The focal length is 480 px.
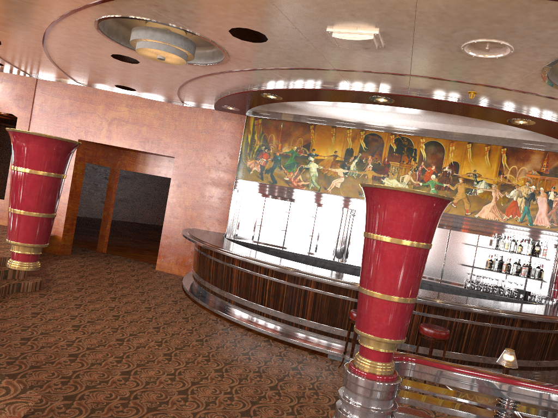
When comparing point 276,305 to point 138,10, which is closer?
point 138,10

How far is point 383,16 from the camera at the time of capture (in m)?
4.12

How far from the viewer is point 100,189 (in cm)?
1967

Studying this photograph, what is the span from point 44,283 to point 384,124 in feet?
21.3

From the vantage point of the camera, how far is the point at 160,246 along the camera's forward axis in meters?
10.4

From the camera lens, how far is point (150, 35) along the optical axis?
570cm

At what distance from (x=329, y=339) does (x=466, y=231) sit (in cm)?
385

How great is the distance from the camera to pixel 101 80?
930 cm

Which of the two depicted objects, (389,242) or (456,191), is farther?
(456,191)

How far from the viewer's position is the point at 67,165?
8.93 feet

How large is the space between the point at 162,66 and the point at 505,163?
19.7ft

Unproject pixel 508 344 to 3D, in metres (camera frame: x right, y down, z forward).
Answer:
(3.01, 1.69, 6.35)

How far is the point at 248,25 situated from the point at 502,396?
4.10 m

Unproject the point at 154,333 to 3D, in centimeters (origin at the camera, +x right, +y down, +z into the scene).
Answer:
(-156, 147, 604)

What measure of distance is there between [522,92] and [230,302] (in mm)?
4839

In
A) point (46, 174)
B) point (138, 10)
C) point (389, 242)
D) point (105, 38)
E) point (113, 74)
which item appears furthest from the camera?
point (113, 74)

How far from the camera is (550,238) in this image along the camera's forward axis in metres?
8.18

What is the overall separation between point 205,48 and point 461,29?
370 cm

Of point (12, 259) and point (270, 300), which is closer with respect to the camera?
point (12, 259)

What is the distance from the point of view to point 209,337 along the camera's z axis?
20.5 ft

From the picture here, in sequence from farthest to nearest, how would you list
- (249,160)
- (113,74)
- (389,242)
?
(249,160) > (113,74) > (389,242)

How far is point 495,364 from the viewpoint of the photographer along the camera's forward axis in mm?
6349

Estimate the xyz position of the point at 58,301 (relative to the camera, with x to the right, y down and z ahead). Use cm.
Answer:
(-306, 119, 670)
